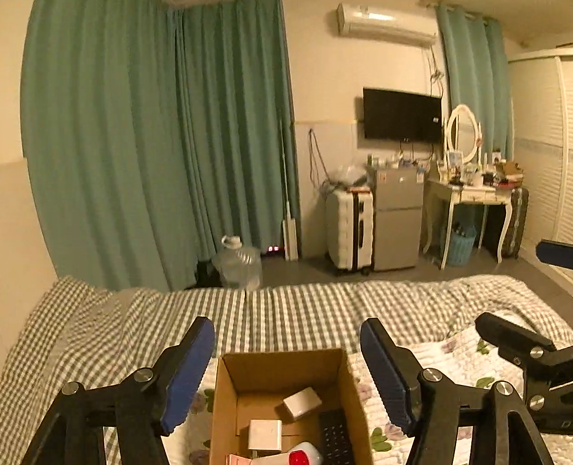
Input: Which lies at a shorter distance from the camera: the point at (176, 113) or the point at (243, 450)?
(A) the point at (176, 113)
(B) the point at (243, 450)
Output: B
Input: Which lies at a shorter distance from the camera: the point at (472, 286) or the point at (284, 171)?
(A) the point at (472, 286)
(B) the point at (284, 171)
Output: A
Input: Which lies at a shorter distance from the camera: the point at (333, 151) or the point at (304, 415)?
(A) the point at (333, 151)
(B) the point at (304, 415)
Output: B
